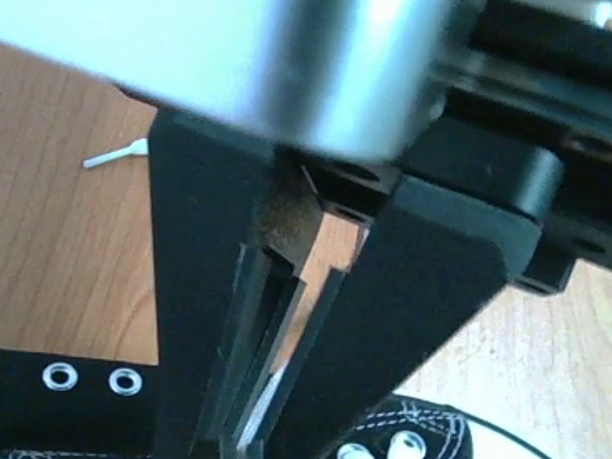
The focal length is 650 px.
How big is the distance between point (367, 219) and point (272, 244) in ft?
0.12

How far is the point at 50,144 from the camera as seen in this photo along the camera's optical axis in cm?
23.4

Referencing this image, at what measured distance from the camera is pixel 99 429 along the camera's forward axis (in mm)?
158

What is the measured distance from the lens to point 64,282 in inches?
8.39

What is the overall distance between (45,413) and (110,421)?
0.02 meters

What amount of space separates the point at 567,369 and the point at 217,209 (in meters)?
0.22

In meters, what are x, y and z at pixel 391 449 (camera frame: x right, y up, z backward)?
(0.023, -0.061, -0.182)

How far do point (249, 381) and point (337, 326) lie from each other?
39 mm

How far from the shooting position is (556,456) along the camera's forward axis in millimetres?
247

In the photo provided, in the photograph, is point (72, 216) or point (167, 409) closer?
point (167, 409)

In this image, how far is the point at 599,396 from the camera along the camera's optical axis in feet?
0.87

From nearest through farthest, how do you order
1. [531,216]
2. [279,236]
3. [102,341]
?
[531,216]
[279,236]
[102,341]

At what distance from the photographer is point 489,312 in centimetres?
26.6

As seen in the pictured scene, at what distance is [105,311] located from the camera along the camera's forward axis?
0.21m

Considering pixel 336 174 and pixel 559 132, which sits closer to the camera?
pixel 559 132

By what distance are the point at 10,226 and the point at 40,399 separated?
8.0 centimetres

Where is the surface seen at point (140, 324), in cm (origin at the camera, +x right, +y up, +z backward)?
(-5.6, -3.2, -21.6)

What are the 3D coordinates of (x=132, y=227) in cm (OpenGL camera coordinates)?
(-6.3, 0.1, -23.1)

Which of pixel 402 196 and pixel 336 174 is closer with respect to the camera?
pixel 402 196

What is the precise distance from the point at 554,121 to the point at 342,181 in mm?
47

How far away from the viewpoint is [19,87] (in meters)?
0.24

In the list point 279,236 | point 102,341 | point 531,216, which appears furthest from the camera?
point 102,341

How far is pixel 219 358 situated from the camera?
99 millimetres
